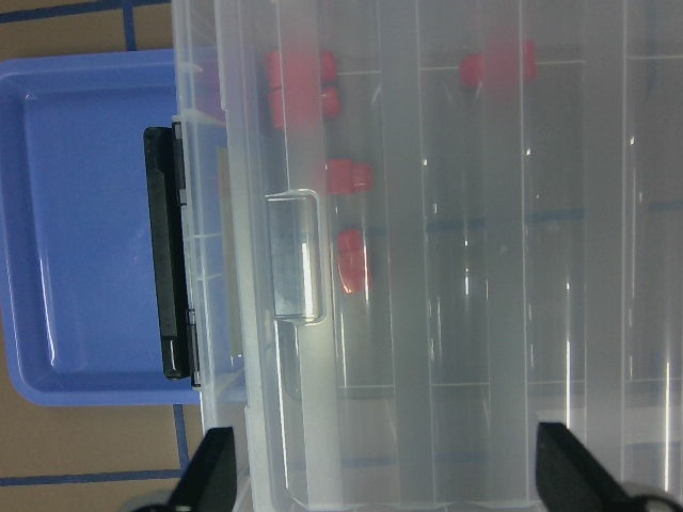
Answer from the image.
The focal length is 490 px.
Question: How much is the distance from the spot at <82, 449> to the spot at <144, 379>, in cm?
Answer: 11.0 centimetres

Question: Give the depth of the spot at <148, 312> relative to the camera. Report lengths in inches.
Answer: 19.4 inches

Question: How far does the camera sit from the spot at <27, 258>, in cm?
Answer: 48.5 centimetres

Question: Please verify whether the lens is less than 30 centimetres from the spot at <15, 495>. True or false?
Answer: false

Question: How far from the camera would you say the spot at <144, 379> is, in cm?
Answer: 49.3 centimetres

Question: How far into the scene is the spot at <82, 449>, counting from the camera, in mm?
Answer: 515 millimetres

